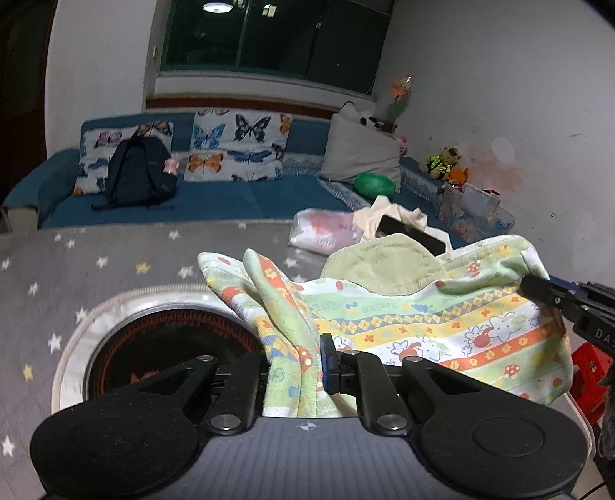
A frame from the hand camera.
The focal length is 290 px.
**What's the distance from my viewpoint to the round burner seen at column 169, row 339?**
31cm or so.

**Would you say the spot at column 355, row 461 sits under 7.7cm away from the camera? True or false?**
True.

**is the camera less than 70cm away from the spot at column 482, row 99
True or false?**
False.

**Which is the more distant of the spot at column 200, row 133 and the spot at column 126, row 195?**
The spot at column 200, row 133 is deeper.

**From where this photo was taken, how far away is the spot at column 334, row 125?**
175cm from the camera.

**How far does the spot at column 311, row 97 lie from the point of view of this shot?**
Estimated at 219cm.

